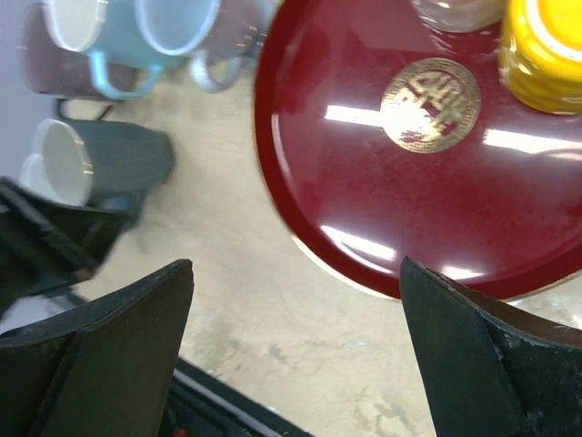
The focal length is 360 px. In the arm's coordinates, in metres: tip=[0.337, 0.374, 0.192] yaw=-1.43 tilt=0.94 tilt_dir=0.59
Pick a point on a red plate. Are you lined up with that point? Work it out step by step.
Red plate: at (398, 152)
Where the gripper would land, going straight down: (400, 234)
Gap right in the image: about -0.002 m
Gap up in the image: about 0.066 m
Image right, in the arm's axes = (cos(yaw), sin(yaw)) = (cos(-1.43), sin(-1.43)) = (0.140, -0.990)
Image up, in the arm's axes = (-sin(yaw), cos(yaw)) = (0.990, 0.140)
Move = gap right * image right + gap up * image up = -0.002 * (0.140, -0.990) + 0.066 * (0.990, 0.140) = (0.065, 0.011) m
Goal = tip + move = (0.337, 0.374) + (0.065, 0.011) = (0.402, 0.385) m
Distance to move = sqrt(0.065^2 + 0.011^2) = 0.066 m
Lined up (within 0.02 m)? 0.066 >= 0.02, so no
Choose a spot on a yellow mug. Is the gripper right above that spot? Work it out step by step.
Yellow mug: at (540, 54)
Where the gripper would land, going straight down: (400, 234)
Gap right in the image: about 0.088 m
Gap up in the image: about 0.098 m
Image right, in the arm's axes = (cos(yaw), sin(yaw)) = (cos(-1.43), sin(-1.43)) = (0.140, -0.990)
Image up, in the arm's axes = (-sin(yaw), cos(yaw)) = (0.990, 0.140)
Move = gap right * image right + gap up * image up = 0.088 * (0.140, -0.990) + 0.098 * (0.990, 0.140) = (0.109, -0.073) m
Goal = tip + move = (0.337, 0.374) + (0.109, -0.073) = (0.446, 0.301) m
Distance to move = sqrt(0.109^2 + (-0.073)^2) = 0.131 m
Lined up (within 0.02 m)? 0.131 >= 0.02, so no
